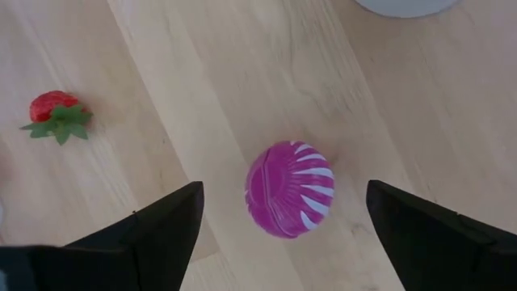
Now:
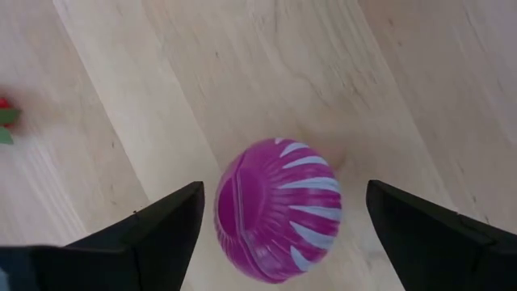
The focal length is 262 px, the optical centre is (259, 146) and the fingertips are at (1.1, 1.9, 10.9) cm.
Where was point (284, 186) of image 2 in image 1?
[297, 172]
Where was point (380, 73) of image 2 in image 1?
[364, 96]
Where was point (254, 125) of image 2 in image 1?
[270, 128]
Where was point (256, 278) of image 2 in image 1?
[276, 233]
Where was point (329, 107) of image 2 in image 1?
[327, 118]
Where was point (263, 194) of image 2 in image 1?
[283, 177]
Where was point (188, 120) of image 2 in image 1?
[222, 123]
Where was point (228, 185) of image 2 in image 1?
[258, 171]
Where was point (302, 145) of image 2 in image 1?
[308, 146]
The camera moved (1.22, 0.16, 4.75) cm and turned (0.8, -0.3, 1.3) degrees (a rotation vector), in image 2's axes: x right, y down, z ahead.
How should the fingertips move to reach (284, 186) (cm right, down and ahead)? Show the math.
Same point in image 1: (297, 172)
Lens distortion: small
Corrected for the turn = (297, 172) rotated by (-0.8, 0.3, -1.3) degrees = (299, 175)
Shift in x = 299 - 284 = 15 px
Pixels from centre = 299 - 259 = 40 px
Depth = (focal length * move right - pixels from centre * move ahead) / shift = (262 * 1.22 - 40 * 4.75) / 15 = (319.64 - 190) / 15 = 129.64 / 15 = 8.6 cm
Right of the camera = (x - centre x) * depth / focal length = (284 - 259) * 8.6 / 262 = 0.8 cm
Down from the camera = (y - centre y) * depth / focal length = (186 - 146) * 8.6 / 262 = 1.3 cm
From the fingertips = (right, down, depth) - fingertips = (0.8, 1.3, 8.6) - (1.1, 1.9, 10.9) = (-0.3, -0.6, -2.3) cm
If I closed now, would that point be between the fingertips? maybe
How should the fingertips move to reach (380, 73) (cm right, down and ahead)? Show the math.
Same point in image 1: (364, 96)
Lens distortion: small
Corrected for the turn = (364, 96) rotated by (-0.8, 0.3, -1.3) degrees = (364, 97)
Shift in y = 97 - 73 = 24 px
Pixels from centre = 97 - 146 = -49 px
Depth = (focal length * move down - pixels from centre * move ahead) / shift = (262 * 0.16 - (-49) * 4.75) / 24 = (41.92 - (-232.75)) / 24 = 274.67 / 24 = 11.4 cm
Right of the camera = (x - centre x) * depth / focal length = (380 - 259) * 11.4 / 262 = 5.3 cm
Down from the camera = (y - centre y) * depth / focal length = (73 - 146) * 11.4 / 262 = -3.2 cm
From the fingertips = (right, down, depth) - fingertips = (5.3, -3.2, 11.4) - (1.1, 1.9, 10.9) = (4.2, -5.1, 0.5) cm
If I closed now, would that point be between the fingertips? no
